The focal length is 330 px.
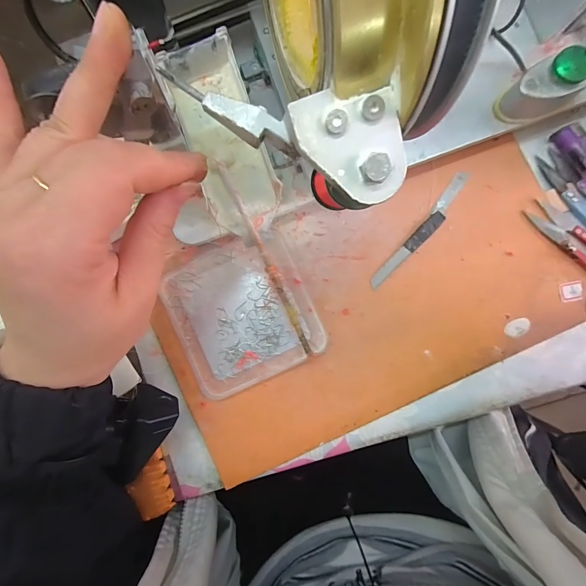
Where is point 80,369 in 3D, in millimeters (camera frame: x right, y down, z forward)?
(-99, 36, 140)

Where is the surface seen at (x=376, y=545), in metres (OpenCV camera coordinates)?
(0.073, 0.229, 0.297)

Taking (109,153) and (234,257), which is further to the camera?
(234,257)

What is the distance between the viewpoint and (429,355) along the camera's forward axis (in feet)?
0.883

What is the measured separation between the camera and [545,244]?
0.917 feet

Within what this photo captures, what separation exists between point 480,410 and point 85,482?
0.279 metres

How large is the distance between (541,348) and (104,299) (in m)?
0.308

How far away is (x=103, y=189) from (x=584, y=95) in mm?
336

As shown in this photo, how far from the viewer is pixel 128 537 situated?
0.209 m

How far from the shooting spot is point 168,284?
25.8cm

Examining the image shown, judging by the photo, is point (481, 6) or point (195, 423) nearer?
point (481, 6)

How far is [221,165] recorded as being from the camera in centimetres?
24.0

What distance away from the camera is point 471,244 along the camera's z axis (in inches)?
10.93

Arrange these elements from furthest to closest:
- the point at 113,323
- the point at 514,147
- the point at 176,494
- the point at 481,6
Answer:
the point at 514,147
the point at 176,494
the point at 113,323
the point at 481,6

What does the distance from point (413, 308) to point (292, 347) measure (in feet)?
0.327

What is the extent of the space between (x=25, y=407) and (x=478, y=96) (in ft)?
1.146

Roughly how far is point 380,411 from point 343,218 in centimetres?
15.5

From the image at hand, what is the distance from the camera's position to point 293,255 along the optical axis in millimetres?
267

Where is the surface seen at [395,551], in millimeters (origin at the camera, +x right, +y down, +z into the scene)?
(88, 229, 293)

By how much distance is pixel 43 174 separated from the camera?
11.2cm

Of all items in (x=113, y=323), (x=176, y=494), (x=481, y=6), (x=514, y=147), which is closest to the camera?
(x=481, y=6)

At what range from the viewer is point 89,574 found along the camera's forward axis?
0.174 metres

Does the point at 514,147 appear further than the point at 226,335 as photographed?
Yes
